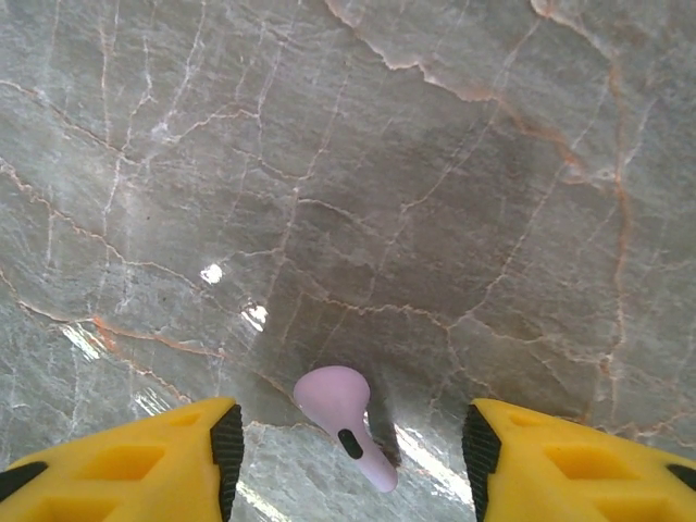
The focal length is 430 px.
range to the loose earbud located at <339, 413> (inches)	3.4
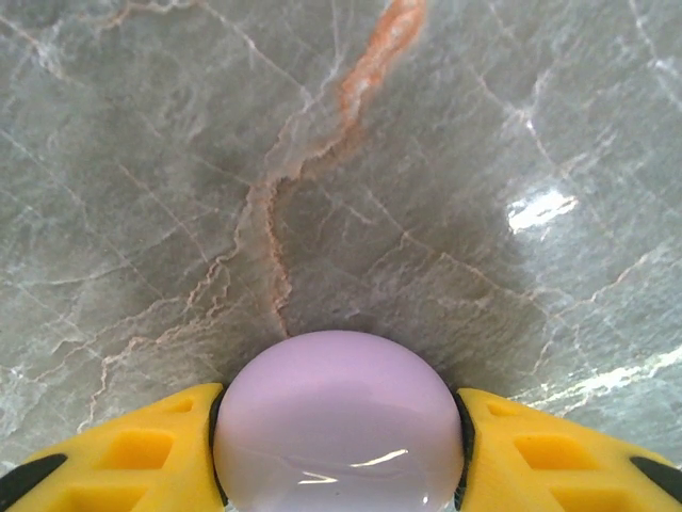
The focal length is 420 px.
range to the surface at <311, 161> (inches)	2.9
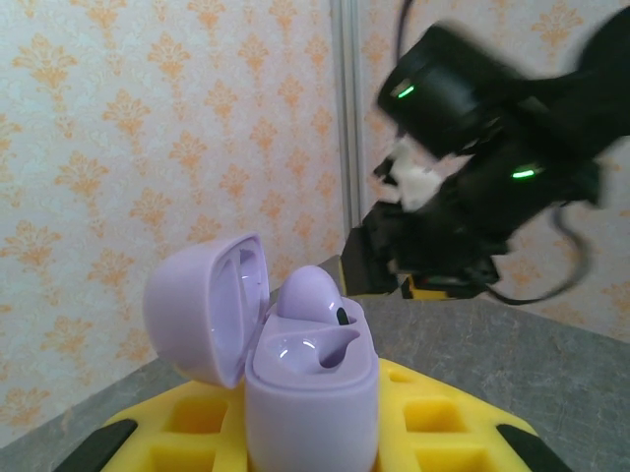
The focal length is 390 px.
range to the lilac charging case located at <310, 393> (inches)	1.9
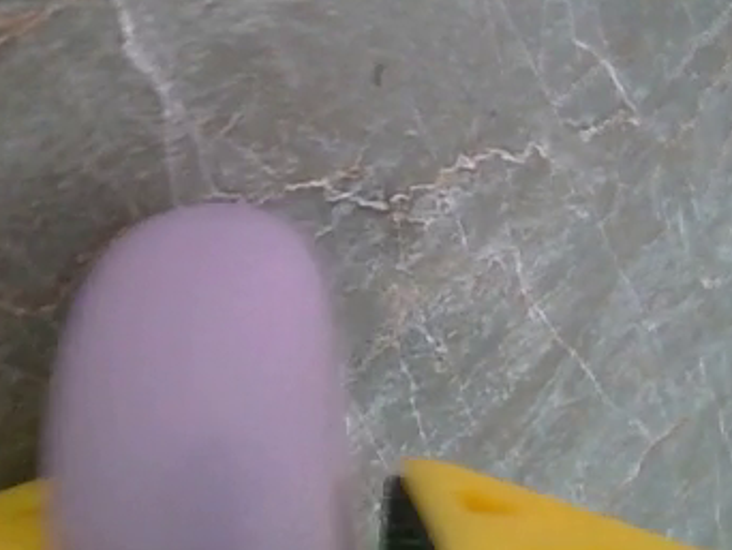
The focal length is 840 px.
range to the surface at <362, 548> (inches)	4.8
